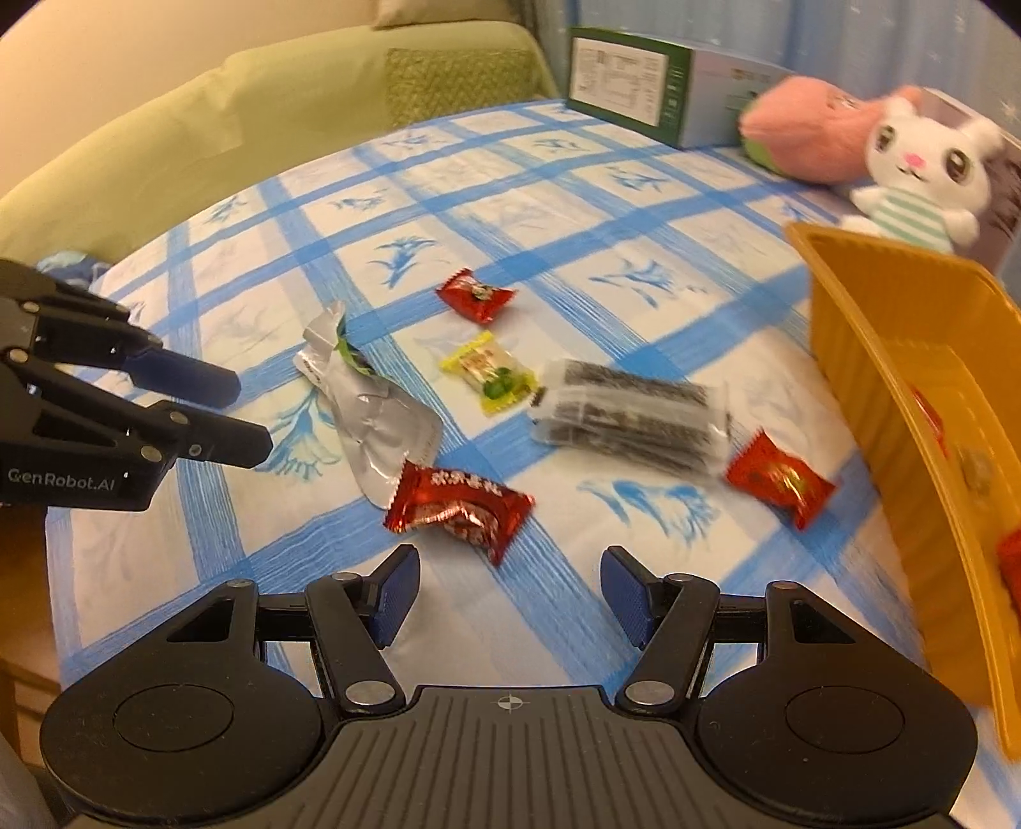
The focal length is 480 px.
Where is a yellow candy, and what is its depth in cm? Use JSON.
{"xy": [489, 374], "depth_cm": 22.1}
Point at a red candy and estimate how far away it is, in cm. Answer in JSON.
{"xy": [460, 507], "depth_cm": 17.5}
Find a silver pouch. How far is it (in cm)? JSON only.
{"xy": [367, 415], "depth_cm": 20.2}
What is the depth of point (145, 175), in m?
0.908
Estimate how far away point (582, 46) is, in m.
0.447
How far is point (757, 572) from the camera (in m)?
0.168
